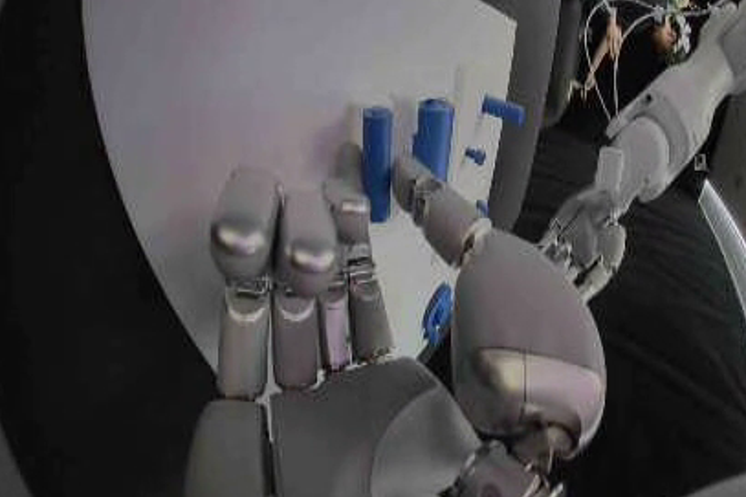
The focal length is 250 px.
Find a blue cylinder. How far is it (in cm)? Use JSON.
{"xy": [433, 136], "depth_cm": 14.6}
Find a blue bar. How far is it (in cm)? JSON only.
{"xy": [512, 112], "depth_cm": 21.4}
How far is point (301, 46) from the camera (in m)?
0.097
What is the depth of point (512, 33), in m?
0.268
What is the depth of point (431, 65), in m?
0.167
